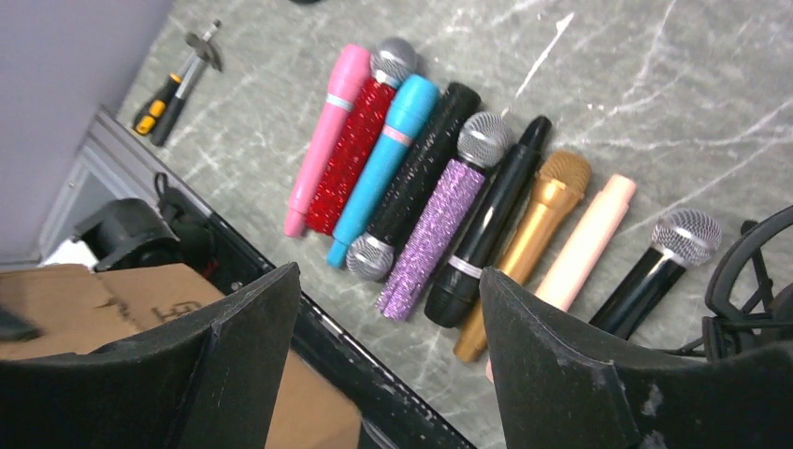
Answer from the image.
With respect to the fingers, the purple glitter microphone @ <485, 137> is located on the right.
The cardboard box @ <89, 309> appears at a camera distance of 26.5 centimetres.
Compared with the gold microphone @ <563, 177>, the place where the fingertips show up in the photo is lower.
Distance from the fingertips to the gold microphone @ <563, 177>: 28.2 centimetres.
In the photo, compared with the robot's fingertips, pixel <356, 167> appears higher.
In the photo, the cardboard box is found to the left of the gripper.
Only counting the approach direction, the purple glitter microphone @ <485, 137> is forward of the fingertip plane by 23.7 centimetres.
